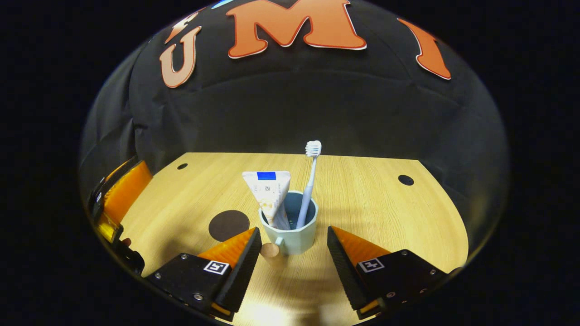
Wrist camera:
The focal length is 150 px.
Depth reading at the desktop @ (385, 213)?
About 0.257 m from the camera.
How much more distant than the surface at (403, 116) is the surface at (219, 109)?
Looks like 0.114 m.
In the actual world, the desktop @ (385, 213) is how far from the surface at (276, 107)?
I'd say 0.433 m.
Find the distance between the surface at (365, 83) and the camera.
0.285 m from the camera.
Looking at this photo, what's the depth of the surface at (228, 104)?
Depth: 0.412 m.
